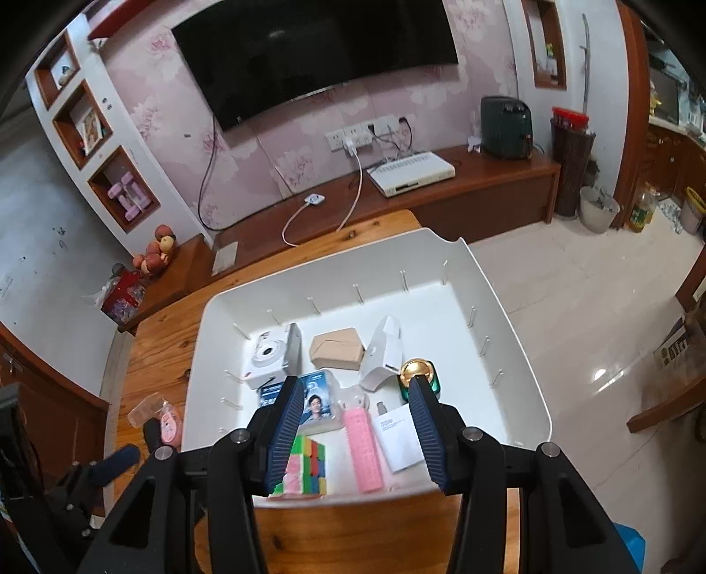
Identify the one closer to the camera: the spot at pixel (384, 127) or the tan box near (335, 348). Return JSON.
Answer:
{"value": "tan box near (335, 348)"}
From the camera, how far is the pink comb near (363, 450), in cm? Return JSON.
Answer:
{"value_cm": 22.3}
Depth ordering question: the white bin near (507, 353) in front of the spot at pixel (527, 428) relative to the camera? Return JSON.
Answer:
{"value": false}
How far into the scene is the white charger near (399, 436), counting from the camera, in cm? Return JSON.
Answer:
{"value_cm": 21.9}
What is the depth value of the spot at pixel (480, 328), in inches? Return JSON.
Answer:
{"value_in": 10.2}
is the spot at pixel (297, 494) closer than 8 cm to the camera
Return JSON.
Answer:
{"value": false}
